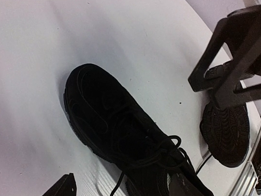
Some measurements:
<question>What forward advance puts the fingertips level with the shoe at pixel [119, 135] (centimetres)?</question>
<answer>About 9.0 cm.</answer>
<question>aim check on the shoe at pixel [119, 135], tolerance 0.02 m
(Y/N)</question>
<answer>N.</answer>
